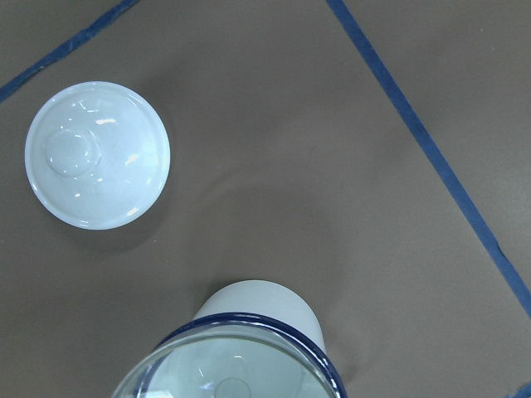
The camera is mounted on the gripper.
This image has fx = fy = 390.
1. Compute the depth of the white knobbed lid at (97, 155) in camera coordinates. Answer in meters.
0.252
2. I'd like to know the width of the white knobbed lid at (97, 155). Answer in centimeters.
10.6
